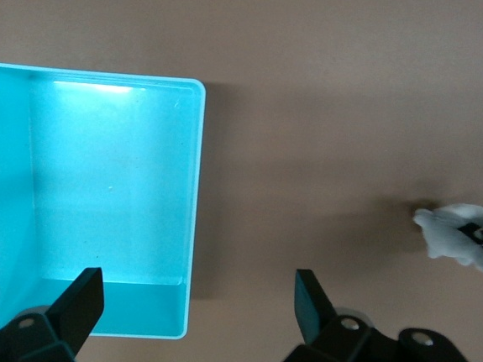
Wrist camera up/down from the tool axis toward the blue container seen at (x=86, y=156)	up
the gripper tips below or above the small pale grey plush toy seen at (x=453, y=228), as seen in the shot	below
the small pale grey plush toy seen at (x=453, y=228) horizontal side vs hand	right
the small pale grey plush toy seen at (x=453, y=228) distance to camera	0.444 m
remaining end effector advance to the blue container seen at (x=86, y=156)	0.290 m
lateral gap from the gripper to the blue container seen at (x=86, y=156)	0.173 m to the left
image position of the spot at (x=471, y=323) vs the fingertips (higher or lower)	lower
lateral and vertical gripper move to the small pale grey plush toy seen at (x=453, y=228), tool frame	0.332 m to the right and 0.050 m down
